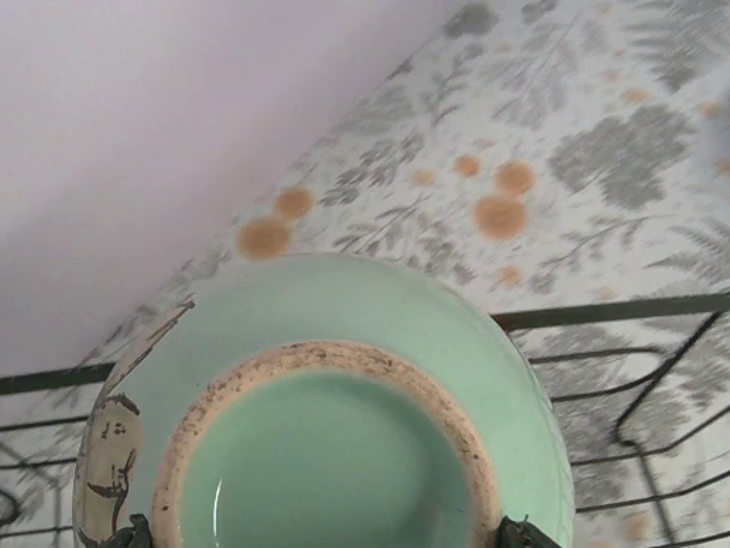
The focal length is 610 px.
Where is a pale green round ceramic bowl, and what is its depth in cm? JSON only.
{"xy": [325, 434], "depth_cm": 9.8}
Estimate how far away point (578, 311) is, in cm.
25.8
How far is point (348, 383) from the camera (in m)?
0.097
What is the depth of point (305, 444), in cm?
9.8
